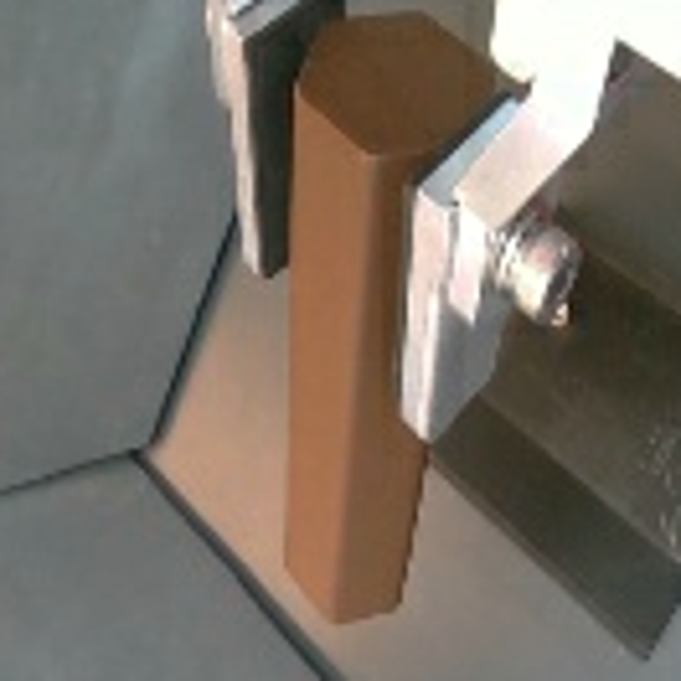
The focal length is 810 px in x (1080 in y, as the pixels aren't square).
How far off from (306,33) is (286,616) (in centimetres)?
36.2

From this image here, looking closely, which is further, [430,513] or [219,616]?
[219,616]

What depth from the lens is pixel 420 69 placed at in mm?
134

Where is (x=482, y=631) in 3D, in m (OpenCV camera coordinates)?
(0.073, 0.112, 0.403)

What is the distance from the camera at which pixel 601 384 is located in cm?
37.5

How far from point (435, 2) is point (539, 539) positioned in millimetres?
215

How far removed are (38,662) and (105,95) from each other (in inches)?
9.58

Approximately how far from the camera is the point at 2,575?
47.4 centimetres

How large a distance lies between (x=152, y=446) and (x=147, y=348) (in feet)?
0.171

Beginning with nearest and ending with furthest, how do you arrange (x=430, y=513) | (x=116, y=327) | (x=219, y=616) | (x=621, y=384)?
(x=621, y=384) < (x=430, y=513) < (x=219, y=616) < (x=116, y=327)

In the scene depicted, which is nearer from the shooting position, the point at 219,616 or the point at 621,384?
the point at 621,384

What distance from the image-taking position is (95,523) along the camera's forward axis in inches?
19.39

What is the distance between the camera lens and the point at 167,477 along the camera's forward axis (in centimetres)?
50.9

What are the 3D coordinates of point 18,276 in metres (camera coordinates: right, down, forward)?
(-0.189, -0.028, 0.473)

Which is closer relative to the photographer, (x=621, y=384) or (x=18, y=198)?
(x=621, y=384)

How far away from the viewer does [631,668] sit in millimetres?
367

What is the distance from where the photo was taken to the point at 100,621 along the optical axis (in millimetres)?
457

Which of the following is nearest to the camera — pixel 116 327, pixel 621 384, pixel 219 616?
pixel 621 384

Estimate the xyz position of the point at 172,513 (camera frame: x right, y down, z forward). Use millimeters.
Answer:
(-104, 81, 495)

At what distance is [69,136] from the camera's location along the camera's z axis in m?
0.458

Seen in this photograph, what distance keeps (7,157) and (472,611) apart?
316 mm

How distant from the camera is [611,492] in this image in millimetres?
370

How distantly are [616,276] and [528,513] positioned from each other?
0.091 m
